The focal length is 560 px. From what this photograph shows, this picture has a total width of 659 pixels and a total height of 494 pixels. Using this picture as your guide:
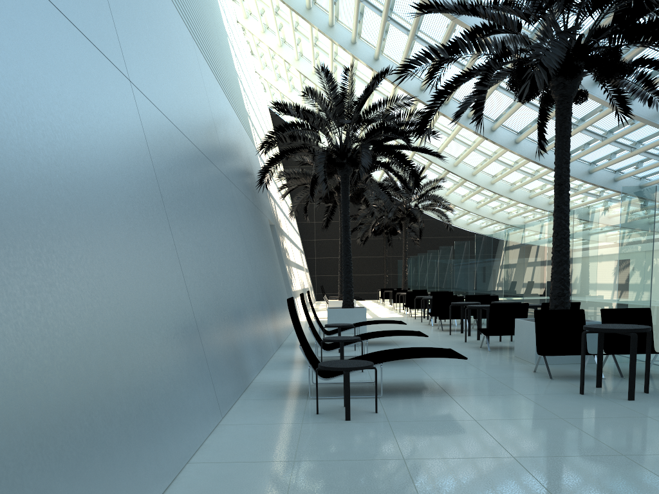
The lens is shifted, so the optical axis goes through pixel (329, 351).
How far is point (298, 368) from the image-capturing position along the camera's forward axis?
870 cm

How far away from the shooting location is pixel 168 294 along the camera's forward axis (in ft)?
15.6

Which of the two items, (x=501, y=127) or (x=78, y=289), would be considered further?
(x=501, y=127)

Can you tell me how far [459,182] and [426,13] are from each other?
21370mm

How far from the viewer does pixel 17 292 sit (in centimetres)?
249

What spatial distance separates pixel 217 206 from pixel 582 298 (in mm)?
7100

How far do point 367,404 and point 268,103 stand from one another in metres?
35.7

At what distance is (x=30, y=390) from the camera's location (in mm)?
2417

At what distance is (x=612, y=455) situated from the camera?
420cm

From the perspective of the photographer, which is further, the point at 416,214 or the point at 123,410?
the point at 416,214

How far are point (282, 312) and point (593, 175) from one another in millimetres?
13290

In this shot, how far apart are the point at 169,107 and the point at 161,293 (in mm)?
3186

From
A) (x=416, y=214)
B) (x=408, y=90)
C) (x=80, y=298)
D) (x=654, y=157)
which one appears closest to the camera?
(x=80, y=298)

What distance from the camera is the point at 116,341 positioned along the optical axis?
3449mm

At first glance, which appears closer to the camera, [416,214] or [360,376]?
[360,376]

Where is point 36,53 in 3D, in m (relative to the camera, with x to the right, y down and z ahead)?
(-1.72, -1.75, 3.30)

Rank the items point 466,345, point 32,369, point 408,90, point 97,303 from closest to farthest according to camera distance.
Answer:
point 32,369 < point 97,303 < point 466,345 < point 408,90

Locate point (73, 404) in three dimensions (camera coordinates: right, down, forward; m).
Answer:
(-1.25, 0.26, 2.74)

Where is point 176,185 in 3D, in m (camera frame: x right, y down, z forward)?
(-1.64, -1.77, 5.98)

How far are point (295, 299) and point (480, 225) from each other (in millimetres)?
22737

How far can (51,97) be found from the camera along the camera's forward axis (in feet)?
11.0

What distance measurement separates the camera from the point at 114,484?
2.97m

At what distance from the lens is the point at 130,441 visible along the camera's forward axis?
3306mm
